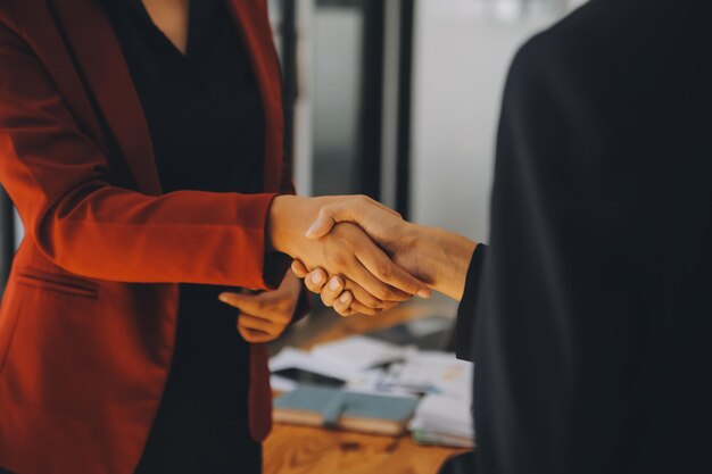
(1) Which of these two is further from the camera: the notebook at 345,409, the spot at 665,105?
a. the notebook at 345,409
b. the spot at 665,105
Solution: a
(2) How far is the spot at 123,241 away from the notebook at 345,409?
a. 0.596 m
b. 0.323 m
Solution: a
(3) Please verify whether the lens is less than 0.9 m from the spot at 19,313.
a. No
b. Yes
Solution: a
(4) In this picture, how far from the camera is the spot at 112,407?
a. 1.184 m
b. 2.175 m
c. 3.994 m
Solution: a
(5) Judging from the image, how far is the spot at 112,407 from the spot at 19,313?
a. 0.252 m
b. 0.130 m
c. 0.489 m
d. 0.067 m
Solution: b
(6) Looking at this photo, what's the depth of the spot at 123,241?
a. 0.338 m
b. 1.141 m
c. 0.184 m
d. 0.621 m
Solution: b
